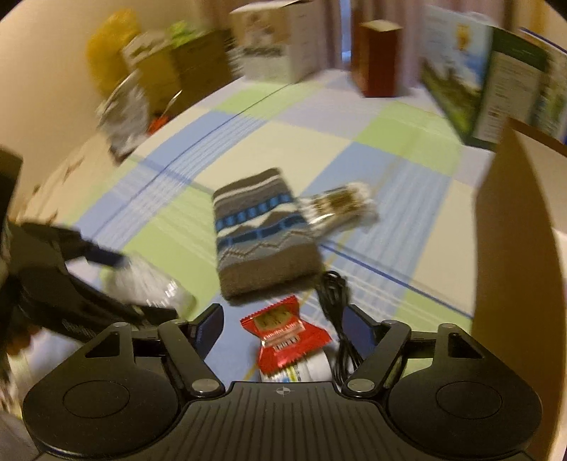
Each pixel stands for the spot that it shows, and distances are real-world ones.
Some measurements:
The direct distance between point (318,405) and point (269,193) works out to 23.5 cm.
The camera sees point (318,405) at a depth of 5.1 cm.
Between point (340,121) and point (93,282), the one that comes first in depth is point (93,282).
The estimated depth of point (311,151) from the camera is 33.8 cm.
Point (117,106) lies at roughly 84.2 cm from the camera.
